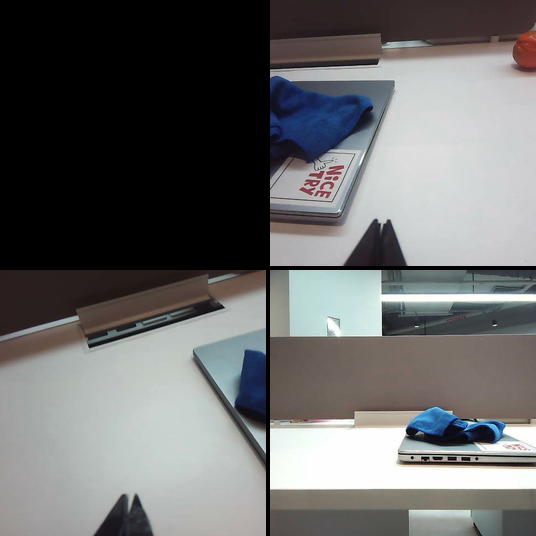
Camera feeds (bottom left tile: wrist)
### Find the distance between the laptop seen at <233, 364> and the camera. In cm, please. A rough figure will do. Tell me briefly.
Seen from the camera, the laptop seen at <233, 364> lies at a depth of 49 centimetres.

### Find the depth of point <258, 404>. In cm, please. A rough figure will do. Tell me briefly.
The camera sees point <258, 404> at a depth of 38 centimetres.

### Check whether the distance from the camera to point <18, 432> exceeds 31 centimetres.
Yes.

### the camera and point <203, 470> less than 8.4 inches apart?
No.

